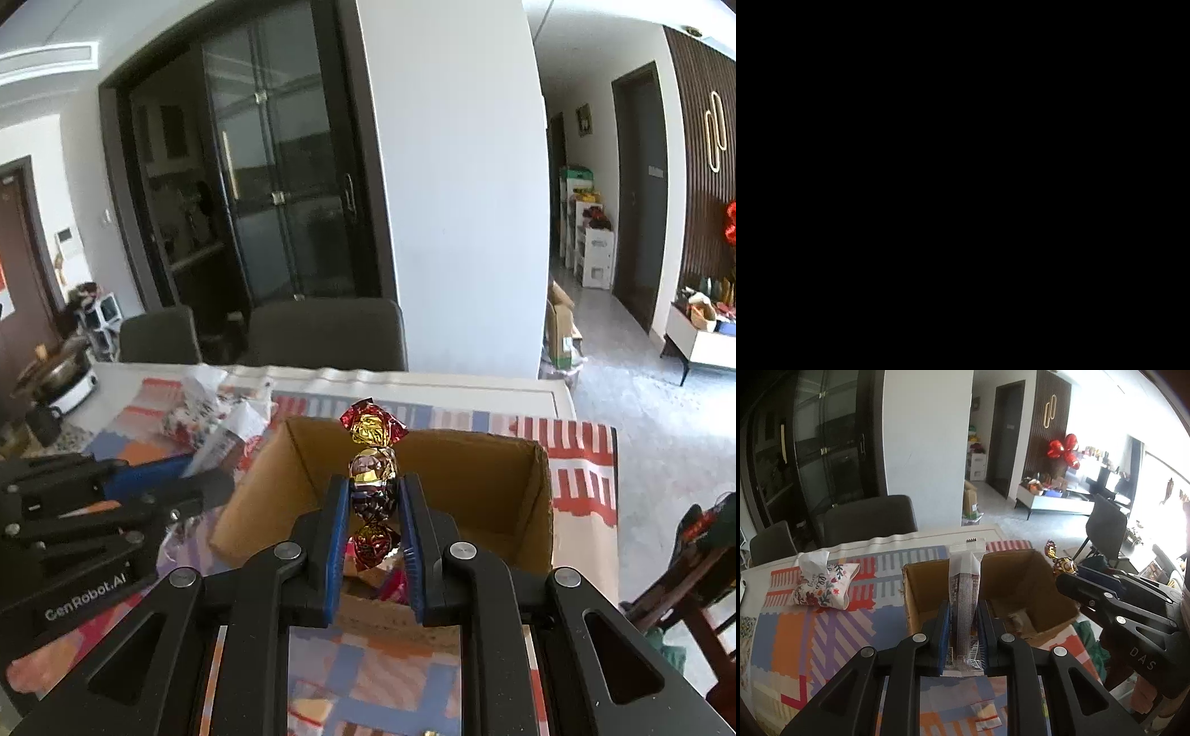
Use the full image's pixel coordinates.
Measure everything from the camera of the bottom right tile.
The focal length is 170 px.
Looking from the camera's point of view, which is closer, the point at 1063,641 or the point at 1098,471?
the point at 1063,641

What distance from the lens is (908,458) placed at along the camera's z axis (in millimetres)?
998

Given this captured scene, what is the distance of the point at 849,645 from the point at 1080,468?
3.458 meters

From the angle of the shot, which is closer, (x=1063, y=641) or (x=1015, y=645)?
(x=1015, y=645)

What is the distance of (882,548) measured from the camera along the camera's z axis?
0.491 meters

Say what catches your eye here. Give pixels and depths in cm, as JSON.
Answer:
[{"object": "long wrapped snack bar", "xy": [965, 595], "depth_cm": 11.4}, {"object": "open cardboard box", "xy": [1024, 578], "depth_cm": 33.9}, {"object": "flowered tissue pouch", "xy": [824, 586], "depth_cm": 30.1}, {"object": "table", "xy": [824, 640], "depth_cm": 26.2}]

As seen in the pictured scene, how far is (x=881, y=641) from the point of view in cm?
29.3

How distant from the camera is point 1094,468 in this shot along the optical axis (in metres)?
2.159

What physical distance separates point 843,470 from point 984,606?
1.444 meters

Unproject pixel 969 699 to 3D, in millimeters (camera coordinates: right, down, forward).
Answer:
(11, 237, 229)

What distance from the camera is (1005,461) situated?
254.2 centimetres

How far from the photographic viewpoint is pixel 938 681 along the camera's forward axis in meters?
0.251

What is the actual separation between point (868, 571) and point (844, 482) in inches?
43.54

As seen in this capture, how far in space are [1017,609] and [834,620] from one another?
1.389 ft

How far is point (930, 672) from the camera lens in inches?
2.56

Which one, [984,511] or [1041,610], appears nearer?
[1041,610]

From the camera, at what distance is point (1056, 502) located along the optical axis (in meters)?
2.093

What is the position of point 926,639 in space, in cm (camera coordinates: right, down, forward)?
(-1.8, 3.8, 7.7)
